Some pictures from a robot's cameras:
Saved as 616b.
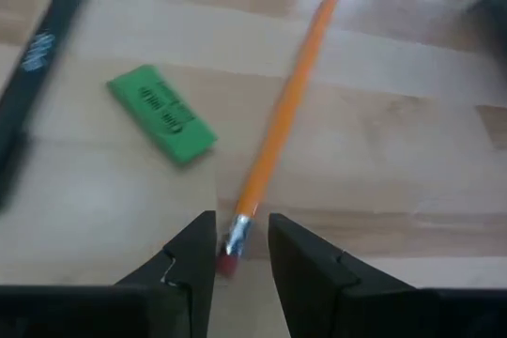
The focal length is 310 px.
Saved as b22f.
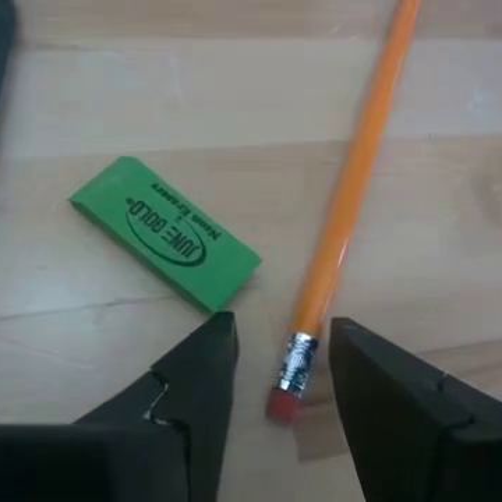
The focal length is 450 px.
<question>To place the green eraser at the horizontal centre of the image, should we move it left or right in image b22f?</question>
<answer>right</answer>
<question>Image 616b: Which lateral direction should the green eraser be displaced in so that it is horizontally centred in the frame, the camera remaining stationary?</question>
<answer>right</answer>
